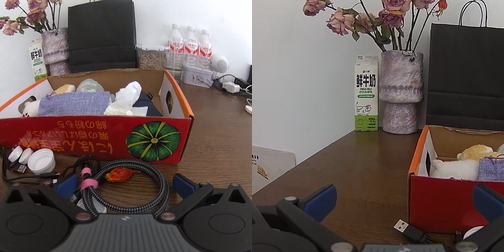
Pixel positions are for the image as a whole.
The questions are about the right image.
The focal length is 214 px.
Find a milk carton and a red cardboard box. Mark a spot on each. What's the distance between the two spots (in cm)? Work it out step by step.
Milk carton: at (366, 98), depth ≈ 64.4 cm
Red cardboard box: at (445, 203), depth ≈ 20.3 cm
Gap across the image ≈ 23.7 cm
Depth gap = 64.4 − 20.3 = 44.1 cm
Total distance = √(gap across the image² + depth gap²) = √(23.7² + 44.1²) = 50.1 cm
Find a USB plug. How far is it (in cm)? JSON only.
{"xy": [404, 227], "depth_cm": 21.2}
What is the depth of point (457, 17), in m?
0.623
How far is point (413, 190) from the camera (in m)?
0.206
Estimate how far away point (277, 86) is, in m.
0.810
